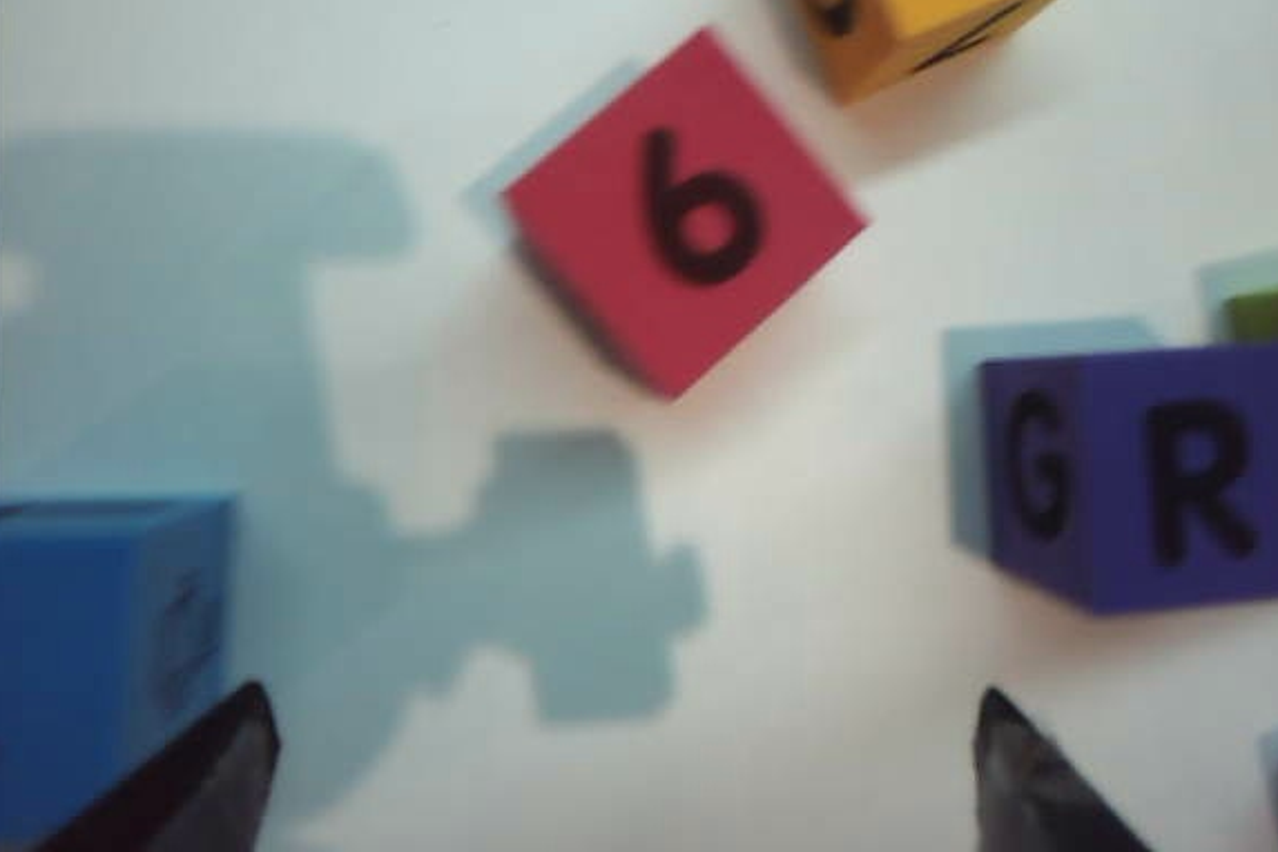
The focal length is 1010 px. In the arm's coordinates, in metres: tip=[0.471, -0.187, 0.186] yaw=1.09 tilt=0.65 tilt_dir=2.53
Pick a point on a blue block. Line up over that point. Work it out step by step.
Blue block: pixel (101, 641)
Where the gripper would land: (613, 564)
Gap right in the picture: about -0.086 m
Gap up in the picture: about -0.009 m
Picture right, in the arm's axes = (cos(yaw), sin(yaw)) = (cos(1.09), sin(1.09)) = (0.462, 0.887)
Picture up, in the arm's axes = (-sin(yaw), cos(yaw)) = (-0.887, 0.462)
Move = gap right * picture right + gap up * picture up = -0.086 * (0.462, 0.887) + (-0.009) * (-0.887, 0.462) = (-0.032, -0.080) m
Target = tip + move = (0.471, -0.187) + (-0.032, -0.080) = (0.439, -0.267) m
Length of the move = sqrt((-0.032)^2 + (-0.080)^2) = 0.086 m
Lined up already (within 0.02 m)? 0.086 >= 0.02, so no
